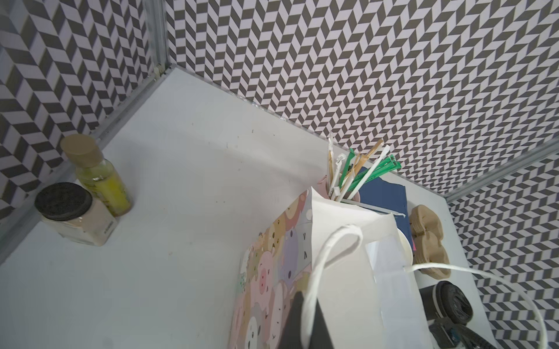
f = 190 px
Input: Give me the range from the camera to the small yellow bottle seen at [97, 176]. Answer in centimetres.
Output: 24.9 cm
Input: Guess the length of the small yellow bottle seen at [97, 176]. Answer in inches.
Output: 5.6 in
